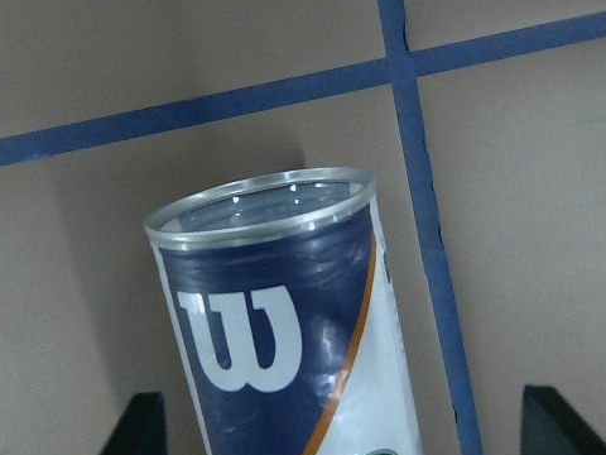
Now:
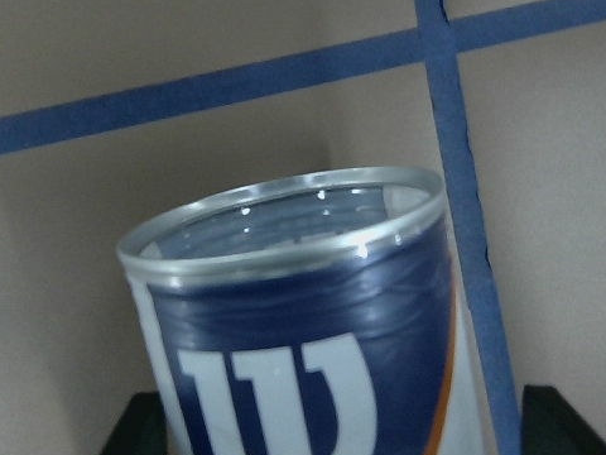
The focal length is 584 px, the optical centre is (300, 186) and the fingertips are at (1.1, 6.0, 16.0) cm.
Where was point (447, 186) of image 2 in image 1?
[409, 179]
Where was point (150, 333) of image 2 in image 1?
[163, 280]
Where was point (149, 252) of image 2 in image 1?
[167, 227]
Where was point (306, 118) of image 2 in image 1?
[297, 127]
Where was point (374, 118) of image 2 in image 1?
[351, 127]
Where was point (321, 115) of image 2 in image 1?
[310, 125]
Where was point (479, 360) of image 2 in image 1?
[432, 315]
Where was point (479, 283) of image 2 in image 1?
[433, 255]
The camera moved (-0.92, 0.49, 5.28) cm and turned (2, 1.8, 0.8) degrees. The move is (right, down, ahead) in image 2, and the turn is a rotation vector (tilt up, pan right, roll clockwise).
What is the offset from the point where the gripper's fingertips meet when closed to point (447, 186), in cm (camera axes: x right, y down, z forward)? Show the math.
Match in image 1: (409, 179)
Lens distortion: small
With the camera's turn undone = (409, 179) rotated by (-2, -1.8, -0.8) degrees = (390, 198)
Shift in x = 390 - 447 = -57 px
Pixels from centre = 390 - 300 = 90 px
Depth = (focal length * move right - pixels from centre * move ahead) / shift = (584 * (-0.92) - 90 * 5.28) / (-57) = (-537.28 - 475.2) / (-57) = -1012.48 / (-57) = 17.8 cm
Right of the camera = (x - centre x) * depth / focal length = (447 - 300) * 17.8 / 584 = 4.5 cm
Down from the camera = (y - centre y) * depth / focal length = (186 - 186) * 17.8 / 584 = 0.0 cm
Offset = (right, down, depth) - fingertips = (4.5, 0.0, 17.8) - (1.1, 6.0, 16.0) = (3.4, -6.0, 1.8) cm
Between the fingers? no
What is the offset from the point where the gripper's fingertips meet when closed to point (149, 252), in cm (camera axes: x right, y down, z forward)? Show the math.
Match in image 1: (167, 227)
Lens distortion: too large to triangulate
Depth ~ 15.1 cm
Right of the camera = (x - centre x) * depth / focal length = (149 - 300) * 15.1 / 584 = -3.9 cm
Down from the camera = (y - centre y) * depth / focal length = (252 - 186) * 15.1 / 584 = 1.7 cm
Offset = (right, down, depth) - fingertips = (-3.9, 1.7, 15.1) - (1.1, 6.0, 16.0) = (-5.0, -4.3, -0.9) cm
Between the fingers? no
